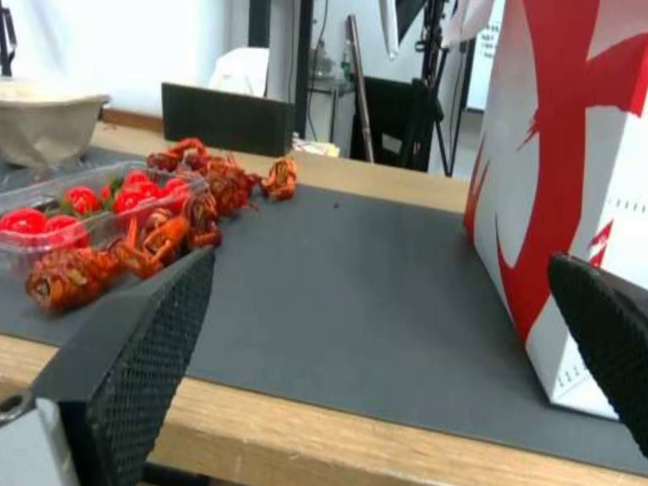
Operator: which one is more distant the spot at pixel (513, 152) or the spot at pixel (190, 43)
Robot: The spot at pixel (190, 43) lies farther out.
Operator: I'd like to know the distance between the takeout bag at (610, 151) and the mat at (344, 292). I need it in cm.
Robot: Somewhere around 19.7 cm.
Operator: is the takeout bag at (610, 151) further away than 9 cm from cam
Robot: Yes.
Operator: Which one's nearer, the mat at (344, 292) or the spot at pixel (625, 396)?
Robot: Should be the spot at pixel (625, 396).
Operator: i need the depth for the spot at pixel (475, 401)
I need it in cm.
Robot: Close to 23.0 cm.
